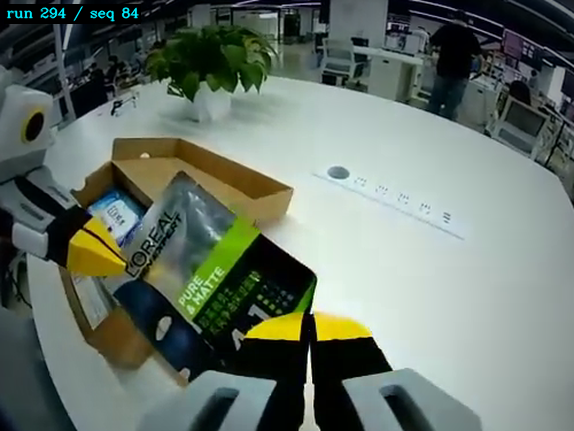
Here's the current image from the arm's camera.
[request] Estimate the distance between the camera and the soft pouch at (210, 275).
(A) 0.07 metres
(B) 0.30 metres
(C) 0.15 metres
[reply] C
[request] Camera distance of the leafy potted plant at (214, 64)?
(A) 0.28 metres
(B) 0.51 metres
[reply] B
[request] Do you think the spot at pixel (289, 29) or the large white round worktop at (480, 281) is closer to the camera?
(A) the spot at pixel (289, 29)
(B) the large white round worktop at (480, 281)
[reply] B
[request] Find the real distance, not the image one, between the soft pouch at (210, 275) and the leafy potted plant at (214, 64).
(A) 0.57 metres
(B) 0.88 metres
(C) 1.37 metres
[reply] A
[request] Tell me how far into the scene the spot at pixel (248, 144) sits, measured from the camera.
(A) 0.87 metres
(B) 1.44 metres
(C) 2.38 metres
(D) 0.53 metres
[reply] D
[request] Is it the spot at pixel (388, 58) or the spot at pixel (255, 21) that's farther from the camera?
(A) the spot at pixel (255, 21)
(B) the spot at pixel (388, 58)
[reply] A
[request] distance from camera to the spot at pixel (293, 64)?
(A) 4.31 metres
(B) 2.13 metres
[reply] A
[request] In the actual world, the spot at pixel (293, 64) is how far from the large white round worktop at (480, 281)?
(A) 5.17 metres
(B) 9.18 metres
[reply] A
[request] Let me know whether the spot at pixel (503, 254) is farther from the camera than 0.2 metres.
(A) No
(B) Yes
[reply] B
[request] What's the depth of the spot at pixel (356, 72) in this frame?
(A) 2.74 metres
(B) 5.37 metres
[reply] A
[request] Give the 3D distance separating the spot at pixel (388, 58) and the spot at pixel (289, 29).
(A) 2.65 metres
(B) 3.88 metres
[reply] B
